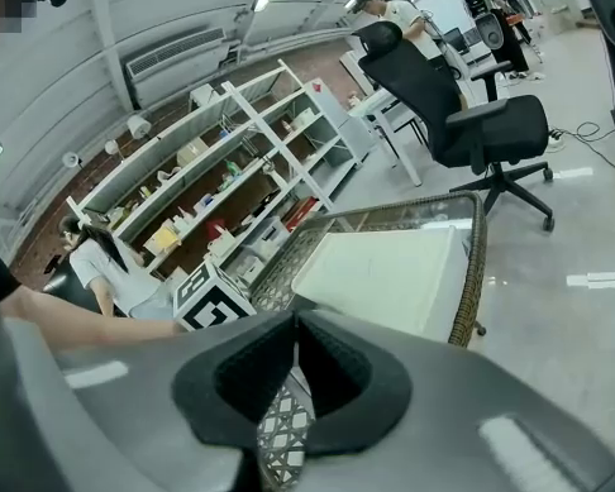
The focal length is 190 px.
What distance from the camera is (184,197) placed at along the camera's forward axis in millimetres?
1911

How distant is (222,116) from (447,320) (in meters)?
2.731

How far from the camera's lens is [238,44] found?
166.1 cm

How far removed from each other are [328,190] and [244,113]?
1.621 m

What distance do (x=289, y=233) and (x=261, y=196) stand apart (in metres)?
0.816

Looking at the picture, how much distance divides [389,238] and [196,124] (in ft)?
7.440

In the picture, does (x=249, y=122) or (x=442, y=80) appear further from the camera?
(x=249, y=122)

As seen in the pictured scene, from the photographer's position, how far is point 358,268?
0.272 metres

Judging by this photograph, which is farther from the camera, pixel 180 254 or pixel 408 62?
pixel 180 254

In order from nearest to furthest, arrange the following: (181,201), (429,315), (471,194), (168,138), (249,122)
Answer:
(429,315) → (471,194) → (168,138) → (249,122) → (181,201)

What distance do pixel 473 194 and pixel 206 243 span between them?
235.5 centimetres

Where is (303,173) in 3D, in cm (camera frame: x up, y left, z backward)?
(81.2, 4.7, -204.7)

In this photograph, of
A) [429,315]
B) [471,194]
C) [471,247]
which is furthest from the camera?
[471,194]

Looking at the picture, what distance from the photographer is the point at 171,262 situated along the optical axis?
6.241 feet

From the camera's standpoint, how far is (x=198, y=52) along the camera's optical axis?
1300mm

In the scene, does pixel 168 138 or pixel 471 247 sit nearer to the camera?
pixel 471 247

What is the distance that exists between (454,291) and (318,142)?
299.4 cm

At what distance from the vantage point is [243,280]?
175.7 centimetres

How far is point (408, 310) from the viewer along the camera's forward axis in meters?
0.176

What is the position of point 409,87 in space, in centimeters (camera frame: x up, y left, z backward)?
(66.7, -45.7, -60.2)

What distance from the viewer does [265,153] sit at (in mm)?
1856

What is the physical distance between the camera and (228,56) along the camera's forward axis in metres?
1.724

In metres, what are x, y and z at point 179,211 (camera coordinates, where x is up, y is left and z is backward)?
(0.351, 1.463, -1.892)
